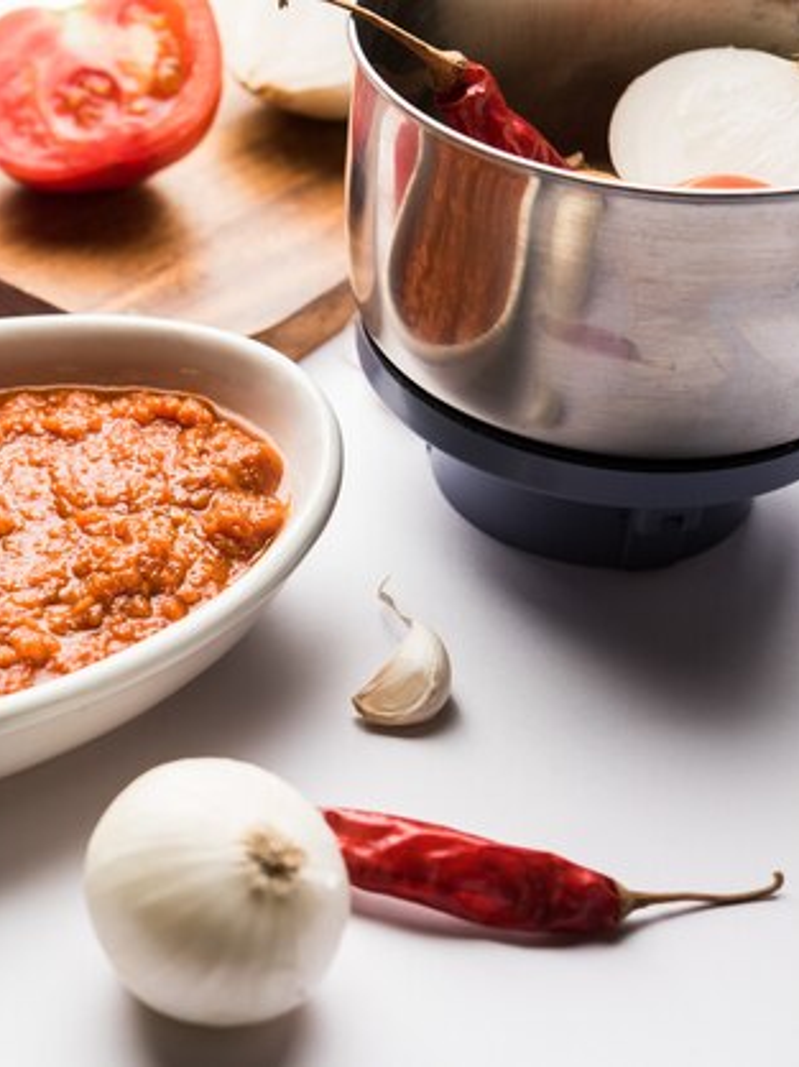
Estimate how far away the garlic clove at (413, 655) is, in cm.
73.4
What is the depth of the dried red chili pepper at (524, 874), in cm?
68.4
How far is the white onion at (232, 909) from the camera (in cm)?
64.6
